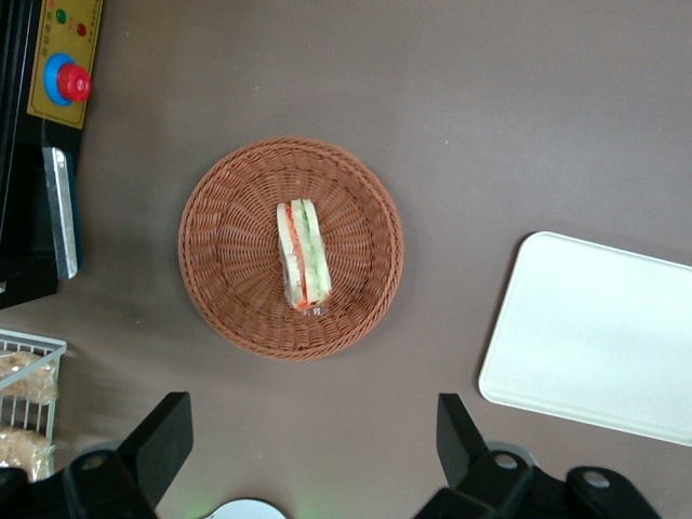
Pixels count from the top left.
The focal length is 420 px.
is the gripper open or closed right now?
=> it's open
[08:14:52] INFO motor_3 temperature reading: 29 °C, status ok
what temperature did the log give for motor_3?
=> the log gave 29 °C for motor_3.
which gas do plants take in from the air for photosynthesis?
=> plants take in carbon dioxide for photosynthesis.
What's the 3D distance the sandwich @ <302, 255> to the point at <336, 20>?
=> Approximately 0.32 m
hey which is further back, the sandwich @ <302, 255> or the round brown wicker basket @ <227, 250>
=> The round brown wicker basket
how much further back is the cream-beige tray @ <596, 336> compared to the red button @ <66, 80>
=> Approximately 0.13 m
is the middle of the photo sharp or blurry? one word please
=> sharp
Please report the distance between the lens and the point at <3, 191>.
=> Approximately 0.45 m
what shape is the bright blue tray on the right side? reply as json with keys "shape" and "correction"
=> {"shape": "rectangle with rounded corners", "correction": "the tray is white, not bright blue"}
